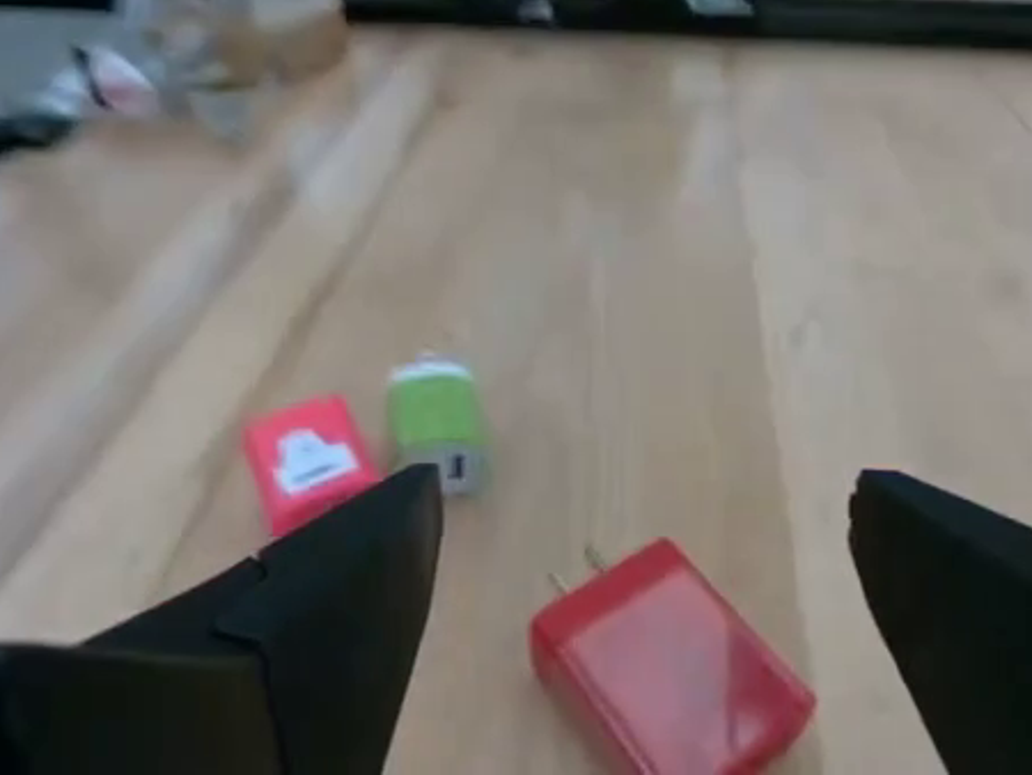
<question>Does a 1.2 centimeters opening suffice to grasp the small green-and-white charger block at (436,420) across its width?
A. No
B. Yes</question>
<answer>A.</answer>
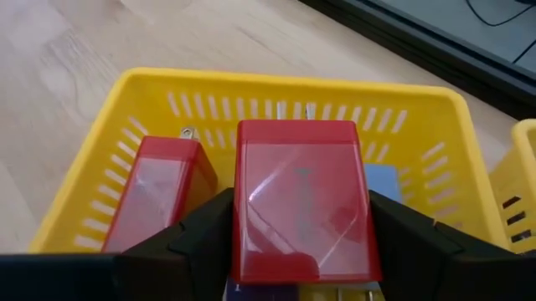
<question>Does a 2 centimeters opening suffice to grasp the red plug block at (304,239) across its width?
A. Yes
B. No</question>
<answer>B.</answer>
